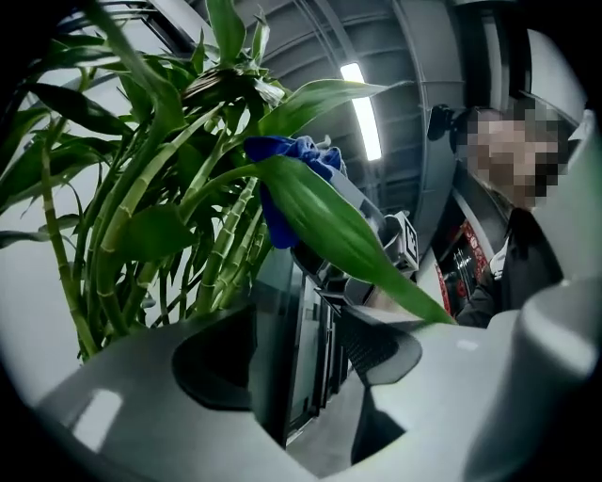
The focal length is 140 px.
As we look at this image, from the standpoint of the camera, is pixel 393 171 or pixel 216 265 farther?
pixel 393 171

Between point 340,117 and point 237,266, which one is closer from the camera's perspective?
point 237,266

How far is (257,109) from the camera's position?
19.0 centimetres

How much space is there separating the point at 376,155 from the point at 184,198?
2.111m

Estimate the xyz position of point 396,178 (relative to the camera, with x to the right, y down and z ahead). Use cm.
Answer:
(162.0, -101.9, 200.1)

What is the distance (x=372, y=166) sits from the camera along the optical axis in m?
1.931

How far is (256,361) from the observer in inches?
28.50

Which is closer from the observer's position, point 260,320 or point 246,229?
point 246,229

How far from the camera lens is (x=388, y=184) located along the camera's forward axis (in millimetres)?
2120

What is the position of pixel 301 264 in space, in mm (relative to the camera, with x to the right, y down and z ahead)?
(2, 32, 179)

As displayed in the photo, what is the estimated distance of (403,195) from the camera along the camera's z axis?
7.300 ft

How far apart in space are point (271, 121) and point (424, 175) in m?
2.438

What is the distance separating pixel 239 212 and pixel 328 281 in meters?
0.131

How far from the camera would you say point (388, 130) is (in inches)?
56.84

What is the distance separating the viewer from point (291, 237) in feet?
0.503

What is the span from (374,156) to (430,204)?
1448 mm

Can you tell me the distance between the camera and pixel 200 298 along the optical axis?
13.3 centimetres

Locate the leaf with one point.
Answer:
[338,226]
